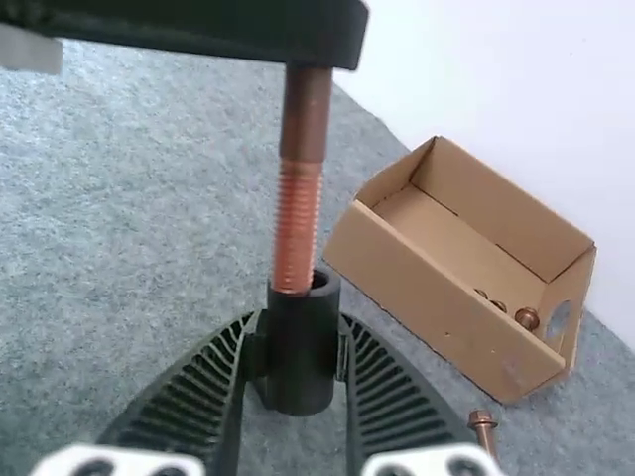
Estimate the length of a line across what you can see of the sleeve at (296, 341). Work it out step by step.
True size ≈ 2.5 cm
Edge pixels: (246, 339), (337, 344)
Apparent size = sqrt((337 - 246)^2 + (344 - 339)^2) = 91 px
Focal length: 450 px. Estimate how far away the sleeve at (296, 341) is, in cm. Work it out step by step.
Depth = focal length * true size / apparent size = 450 * 2.5 / 91 = 12.4 cm
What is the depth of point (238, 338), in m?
0.115
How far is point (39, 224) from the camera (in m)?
0.301
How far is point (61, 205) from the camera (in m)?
0.318
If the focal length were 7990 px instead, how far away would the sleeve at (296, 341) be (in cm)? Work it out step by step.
Depth = focal length * true size / apparent size = 7990 * 2.5 / 91 = 219.5 cm
